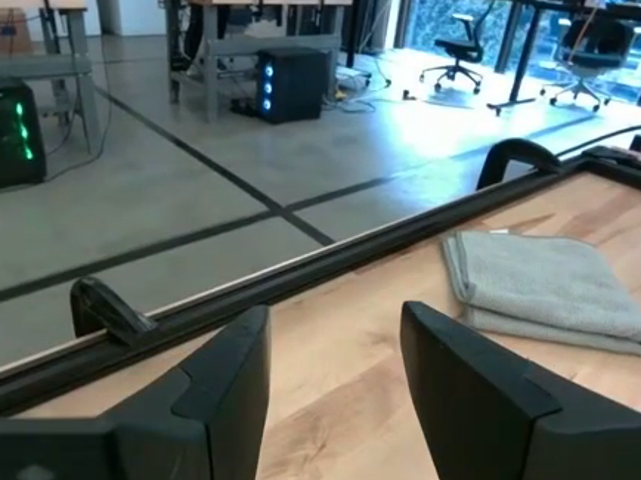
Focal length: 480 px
In the gripper's forward direction, the gap from the tips to the cloth at (x=539, y=288) measures 0.276 metres.
The left/right gap between the gripper fingers and the cloth at (x=539, y=288) measures 0.204 metres right.
